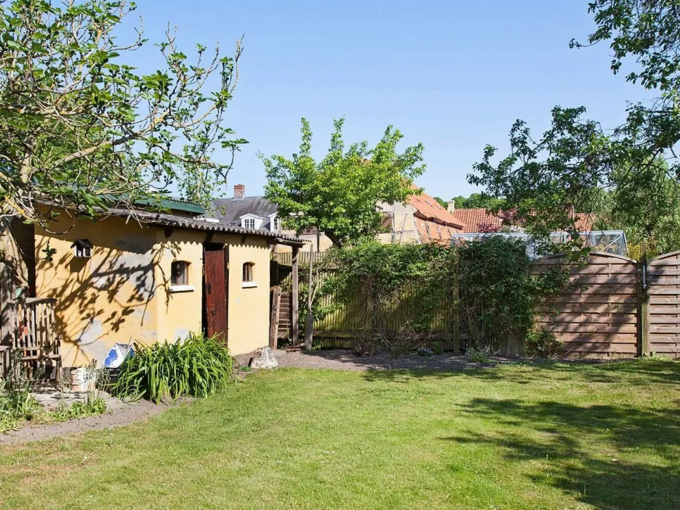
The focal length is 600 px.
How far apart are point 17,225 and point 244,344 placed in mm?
5336

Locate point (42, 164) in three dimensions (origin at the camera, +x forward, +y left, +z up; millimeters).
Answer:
(6171, 3140, 956)

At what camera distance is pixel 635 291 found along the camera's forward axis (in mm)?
13258

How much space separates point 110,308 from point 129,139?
4.21 metres

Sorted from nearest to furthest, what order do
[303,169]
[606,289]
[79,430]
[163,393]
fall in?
[79,430] → [163,393] → [606,289] → [303,169]

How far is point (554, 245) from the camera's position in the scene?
14036 mm

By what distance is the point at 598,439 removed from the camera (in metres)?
7.05

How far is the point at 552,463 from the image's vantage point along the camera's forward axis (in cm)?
608

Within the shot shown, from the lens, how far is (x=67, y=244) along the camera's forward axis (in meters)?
9.08

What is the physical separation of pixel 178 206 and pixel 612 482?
1082 cm

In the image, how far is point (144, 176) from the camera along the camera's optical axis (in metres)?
7.58

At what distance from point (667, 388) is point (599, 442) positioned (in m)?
4.04

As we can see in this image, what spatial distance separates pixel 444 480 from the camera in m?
5.52

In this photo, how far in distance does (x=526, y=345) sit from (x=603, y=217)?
1280 centimetres

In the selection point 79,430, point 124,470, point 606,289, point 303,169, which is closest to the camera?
point 124,470

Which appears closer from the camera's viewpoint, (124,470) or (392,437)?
(124,470)

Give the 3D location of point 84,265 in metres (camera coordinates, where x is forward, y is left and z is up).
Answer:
(9.30, 4.04, -0.16)

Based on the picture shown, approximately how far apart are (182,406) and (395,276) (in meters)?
7.02

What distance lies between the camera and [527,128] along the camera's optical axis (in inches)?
507

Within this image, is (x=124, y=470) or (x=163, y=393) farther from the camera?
(x=163, y=393)

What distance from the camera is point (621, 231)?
961 inches

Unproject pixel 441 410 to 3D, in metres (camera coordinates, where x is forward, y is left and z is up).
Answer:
(8.40, -1.39, -2.14)

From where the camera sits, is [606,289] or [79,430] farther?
[606,289]
